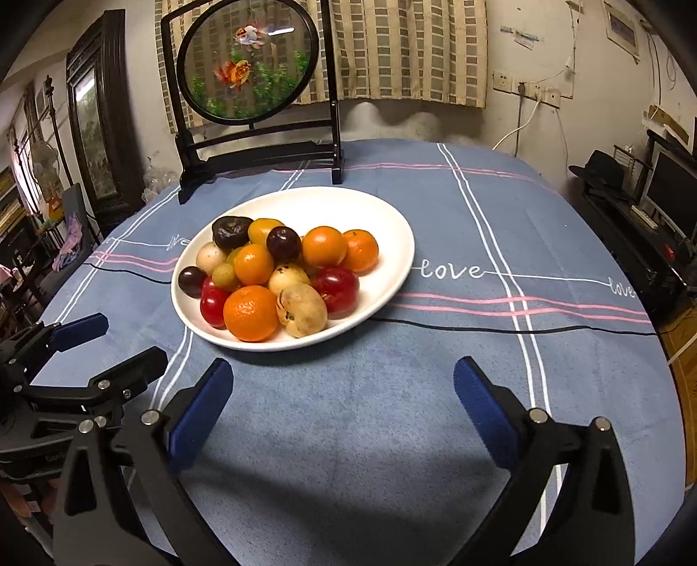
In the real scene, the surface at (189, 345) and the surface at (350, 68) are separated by 107.7cm, point to point.
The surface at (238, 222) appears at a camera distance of 25.3cm.
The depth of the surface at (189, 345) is 21.7cm.
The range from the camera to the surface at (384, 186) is 40.9cm.
